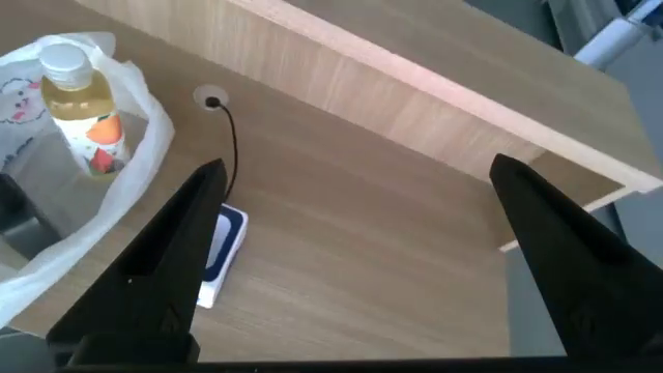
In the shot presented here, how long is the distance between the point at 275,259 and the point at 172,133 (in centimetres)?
22.6

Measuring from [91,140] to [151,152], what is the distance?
0.062m

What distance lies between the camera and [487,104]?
36.9 centimetres

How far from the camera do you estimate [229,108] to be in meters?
0.565

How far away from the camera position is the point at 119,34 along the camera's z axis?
563 mm

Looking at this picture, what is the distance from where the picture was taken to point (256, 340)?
0.410 metres

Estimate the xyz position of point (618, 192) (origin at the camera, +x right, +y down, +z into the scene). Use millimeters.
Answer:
(372, 11, 428)

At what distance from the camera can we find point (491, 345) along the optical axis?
506 millimetres

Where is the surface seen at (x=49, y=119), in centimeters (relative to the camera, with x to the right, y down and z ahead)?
(-36.7, -8.4, 44.0)

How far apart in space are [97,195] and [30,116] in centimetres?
12.5

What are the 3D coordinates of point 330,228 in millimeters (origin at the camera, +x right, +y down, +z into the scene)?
(3, 68, 515)

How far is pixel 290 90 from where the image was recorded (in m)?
0.607

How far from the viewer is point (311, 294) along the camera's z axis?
457 mm

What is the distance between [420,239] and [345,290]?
0.161 metres

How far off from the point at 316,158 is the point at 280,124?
85 millimetres

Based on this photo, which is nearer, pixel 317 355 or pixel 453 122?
pixel 317 355

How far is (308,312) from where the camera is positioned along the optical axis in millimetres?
445

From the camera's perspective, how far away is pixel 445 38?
402mm

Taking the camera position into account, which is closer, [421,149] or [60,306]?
[60,306]

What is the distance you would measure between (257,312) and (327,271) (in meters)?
0.111

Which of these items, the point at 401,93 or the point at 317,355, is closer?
the point at 317,355
